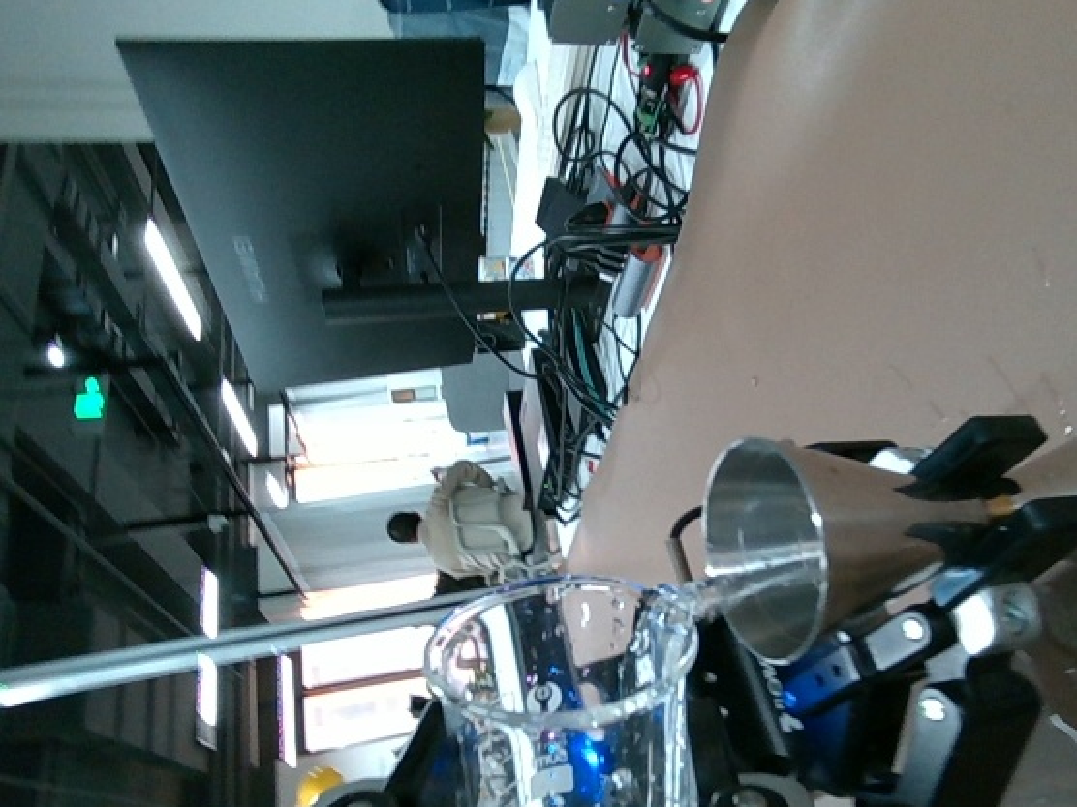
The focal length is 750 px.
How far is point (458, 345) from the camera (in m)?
1.10
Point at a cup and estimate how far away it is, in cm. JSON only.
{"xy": [556, 674], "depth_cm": 16.6}
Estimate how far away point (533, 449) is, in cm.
129.1
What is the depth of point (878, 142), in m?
0.37
